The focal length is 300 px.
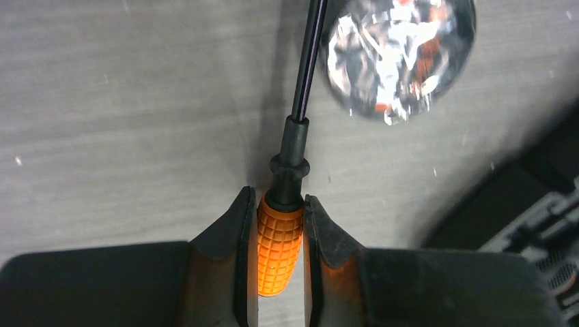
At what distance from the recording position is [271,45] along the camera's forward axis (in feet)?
0.370

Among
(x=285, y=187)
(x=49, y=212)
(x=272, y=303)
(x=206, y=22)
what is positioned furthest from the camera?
(x=272, y=303)

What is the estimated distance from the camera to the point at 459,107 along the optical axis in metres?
0.141

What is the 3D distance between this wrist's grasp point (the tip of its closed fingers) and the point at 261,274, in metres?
0.040

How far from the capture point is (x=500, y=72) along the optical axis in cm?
13.2

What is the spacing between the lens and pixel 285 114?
0.132 m

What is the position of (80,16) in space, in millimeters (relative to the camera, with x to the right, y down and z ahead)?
(-71, -50, 99)

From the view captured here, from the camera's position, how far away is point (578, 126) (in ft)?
0.481

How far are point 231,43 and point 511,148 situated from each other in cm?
15.7

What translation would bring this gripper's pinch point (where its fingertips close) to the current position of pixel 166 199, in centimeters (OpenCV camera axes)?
(-6.1, 0.0, 0.4)

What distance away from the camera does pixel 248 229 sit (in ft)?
0.313

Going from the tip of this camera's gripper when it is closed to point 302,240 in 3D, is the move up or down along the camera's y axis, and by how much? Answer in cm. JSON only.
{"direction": "down", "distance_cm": 2.0}

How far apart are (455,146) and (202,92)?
13.0 centimetres

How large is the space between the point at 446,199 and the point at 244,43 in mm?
149

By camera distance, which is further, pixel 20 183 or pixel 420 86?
pixel 20 183

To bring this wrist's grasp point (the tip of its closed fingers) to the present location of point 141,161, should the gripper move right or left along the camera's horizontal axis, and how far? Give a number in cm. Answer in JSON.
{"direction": "left", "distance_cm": 6.6}

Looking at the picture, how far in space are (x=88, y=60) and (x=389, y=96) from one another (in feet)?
0.372

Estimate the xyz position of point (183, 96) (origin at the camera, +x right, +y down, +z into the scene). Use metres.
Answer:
(-0.044, -0.028, 0.121)

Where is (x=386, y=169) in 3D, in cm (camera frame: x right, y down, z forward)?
(5.3, 0.3, 15.9)

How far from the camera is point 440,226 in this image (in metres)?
0.197

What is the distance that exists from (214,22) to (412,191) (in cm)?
13.7

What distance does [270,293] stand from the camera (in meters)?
0.160

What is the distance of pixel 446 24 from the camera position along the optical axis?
0.321ft

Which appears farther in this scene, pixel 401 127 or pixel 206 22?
pixel 401 127

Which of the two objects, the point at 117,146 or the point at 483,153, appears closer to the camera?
the point at 117,146

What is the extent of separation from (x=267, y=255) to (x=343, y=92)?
8.4 centimetres

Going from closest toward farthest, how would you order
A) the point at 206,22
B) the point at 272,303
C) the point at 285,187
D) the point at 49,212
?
the point at 206,22, the point at 285,187, the point at 49,212, the point at 272,303
